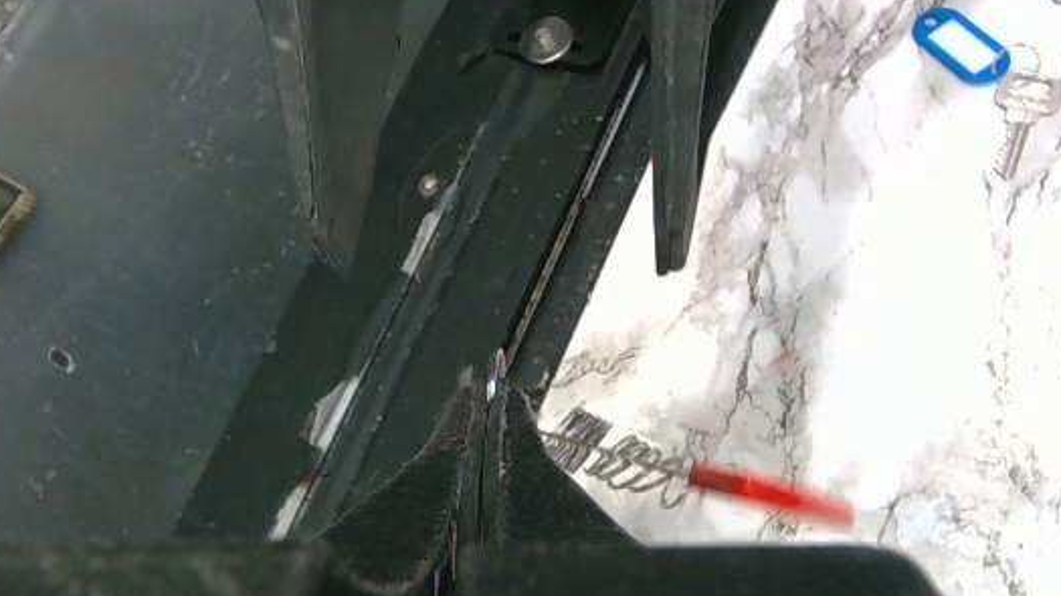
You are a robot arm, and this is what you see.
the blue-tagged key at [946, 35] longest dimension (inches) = 2
